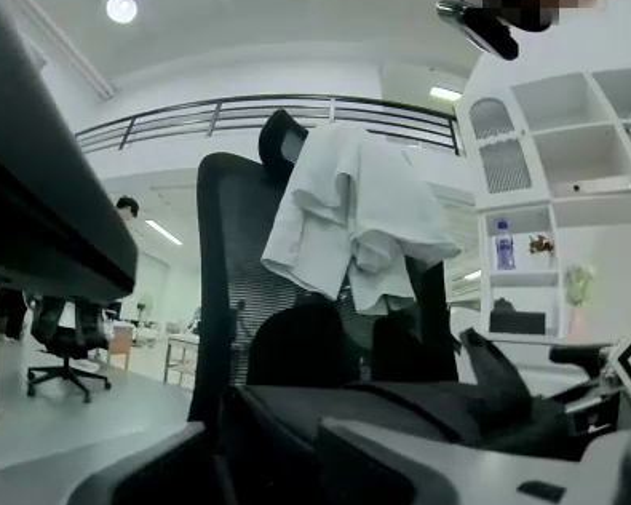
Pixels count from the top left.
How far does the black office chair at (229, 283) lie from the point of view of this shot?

Maybe 27.5 cm.

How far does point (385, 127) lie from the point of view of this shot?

Maybe 300.3 cm.

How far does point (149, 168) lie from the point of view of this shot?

Maybe 254.8 cm.

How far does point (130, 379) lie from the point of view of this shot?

Maybe 165.7 cm.

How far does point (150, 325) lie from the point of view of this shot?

Maybe 496.7 cm.

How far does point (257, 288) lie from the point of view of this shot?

Maybe 29.1 cm.

